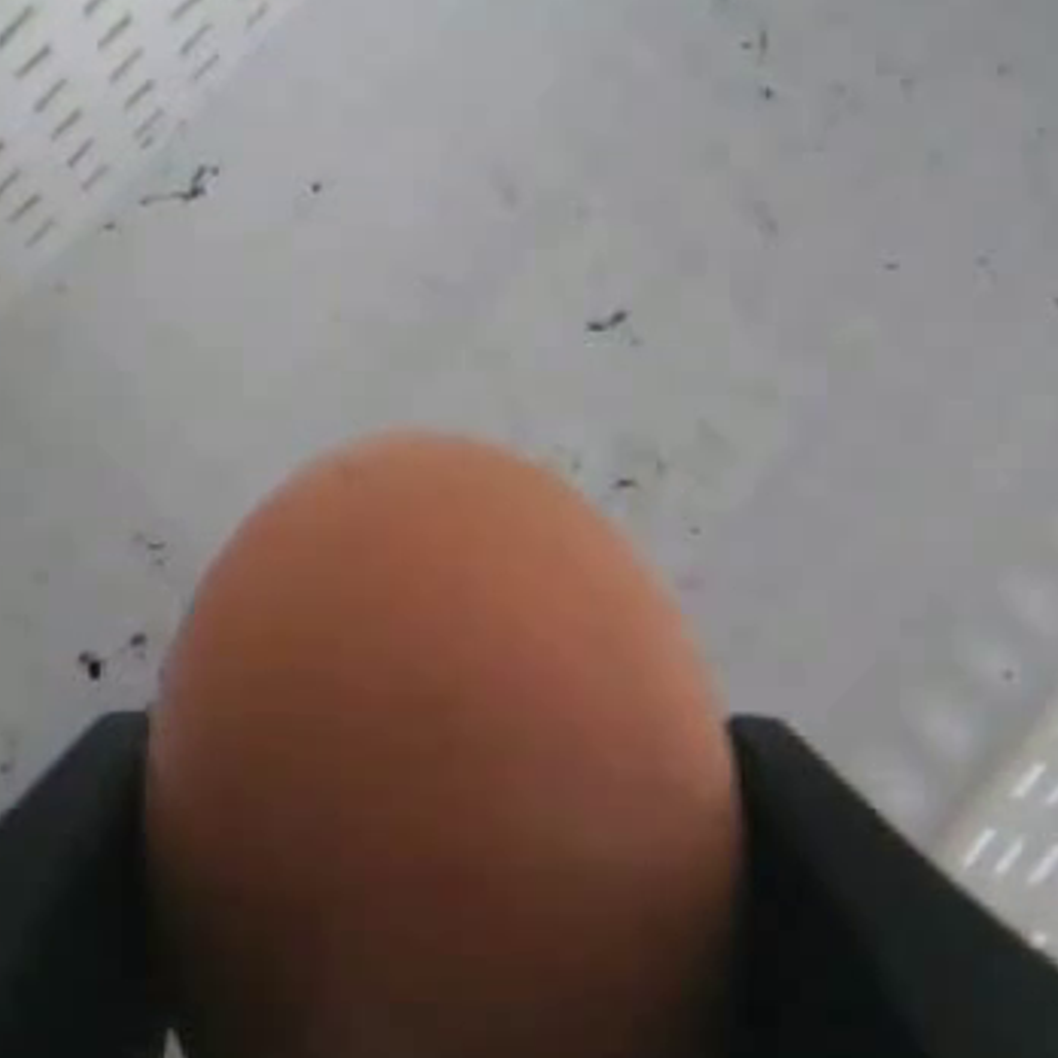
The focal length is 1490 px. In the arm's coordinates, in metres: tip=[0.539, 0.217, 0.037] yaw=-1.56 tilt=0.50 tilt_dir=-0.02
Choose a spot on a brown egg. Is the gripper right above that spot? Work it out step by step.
Brown egg: at (439, 804)
Where the gripper would land: (450, 830)
Error right in the image ≈ -0.002 m
Error up in the image ≈ 0.005 m
Image right, in the arm's axes = (cos(yaw), sin(yaw)) = (cos(-1.56), sin(-1.56)) = (0.011, -1.000)
Image up, in the arm's axes = (-sin(yaw), cos(yaw)) = (1.000, 0.011)
Move = error right × image right + error up × image up = -0.002 × (0.011, -1.000) + 0.005 × (1.000, 0.011) = (0.005, 0.002) m
New position = tip + move = (0.539, 0.217) + (0.005, 0.002) = (0.544, 0.219) m
Length of the move = √(0.005² + 0.002²) = 0.005 m
Lined up (within 0.02 m)? 0.005 < 0.02, so yes
